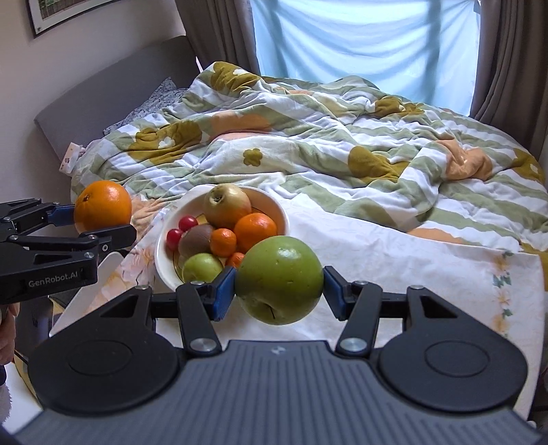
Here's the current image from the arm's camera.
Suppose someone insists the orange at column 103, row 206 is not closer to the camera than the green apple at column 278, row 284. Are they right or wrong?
right
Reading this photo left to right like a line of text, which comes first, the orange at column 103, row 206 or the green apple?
the orange
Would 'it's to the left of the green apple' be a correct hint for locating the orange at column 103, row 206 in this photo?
yes
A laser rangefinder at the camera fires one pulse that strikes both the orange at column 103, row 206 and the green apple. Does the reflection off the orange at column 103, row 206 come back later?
yes
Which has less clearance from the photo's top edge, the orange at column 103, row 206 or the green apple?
the orange
